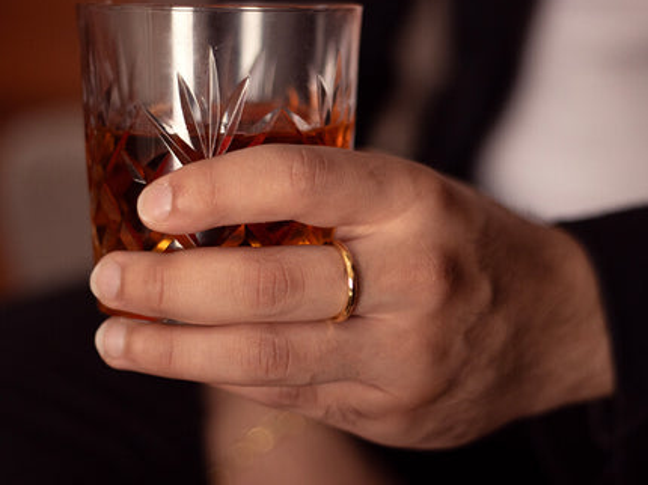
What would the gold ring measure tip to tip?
2.1 cm
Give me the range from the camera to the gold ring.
37.8 cm
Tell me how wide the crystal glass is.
8.7 cm
